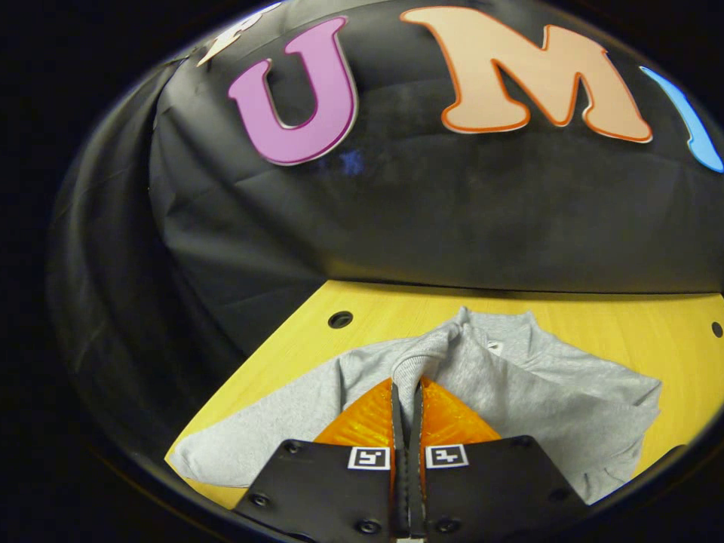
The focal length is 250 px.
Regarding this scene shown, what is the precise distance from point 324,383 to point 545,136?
0.54 metres

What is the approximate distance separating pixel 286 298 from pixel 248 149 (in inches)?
18.18

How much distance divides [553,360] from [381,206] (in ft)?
1.32

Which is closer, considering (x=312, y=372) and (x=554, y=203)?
(x=554, y=203)

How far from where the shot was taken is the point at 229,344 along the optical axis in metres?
0.74

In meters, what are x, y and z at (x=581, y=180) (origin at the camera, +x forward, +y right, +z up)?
(0.227, 0.320, 0.165)

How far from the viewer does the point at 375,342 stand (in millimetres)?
428

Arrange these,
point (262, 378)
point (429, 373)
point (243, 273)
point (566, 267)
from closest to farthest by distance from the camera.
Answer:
1. point (429, 373)
2. point (566, 267)
3. point (262, 378)
4. point (243, 273)

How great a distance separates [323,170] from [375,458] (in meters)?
0.45

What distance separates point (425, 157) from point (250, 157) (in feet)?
1.21

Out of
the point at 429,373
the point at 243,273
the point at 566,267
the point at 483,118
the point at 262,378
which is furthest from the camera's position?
the point at 243,273

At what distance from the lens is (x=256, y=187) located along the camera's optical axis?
476 millimetres

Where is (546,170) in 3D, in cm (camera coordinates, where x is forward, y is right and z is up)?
(25.2, 26.2, 17.8)

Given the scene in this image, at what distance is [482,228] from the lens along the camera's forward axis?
36.4cm

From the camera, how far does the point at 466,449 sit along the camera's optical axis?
0.176 feet

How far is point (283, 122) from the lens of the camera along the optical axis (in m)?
0.36

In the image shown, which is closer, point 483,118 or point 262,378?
point 483,118

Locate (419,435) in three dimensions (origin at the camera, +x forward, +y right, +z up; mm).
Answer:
(74, 19, -74)

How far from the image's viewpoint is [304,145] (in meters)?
0.38

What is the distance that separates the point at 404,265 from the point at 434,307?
11.5 cm

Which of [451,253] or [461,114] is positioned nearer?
[461,114]

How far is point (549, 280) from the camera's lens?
0.35 m

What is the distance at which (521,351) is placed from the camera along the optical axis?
0.29m
